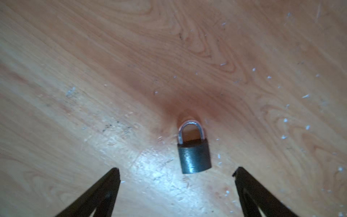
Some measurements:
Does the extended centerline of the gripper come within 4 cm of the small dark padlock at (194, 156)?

Yep

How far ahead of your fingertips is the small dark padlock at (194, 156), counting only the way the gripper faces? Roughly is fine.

Approx. 1 in

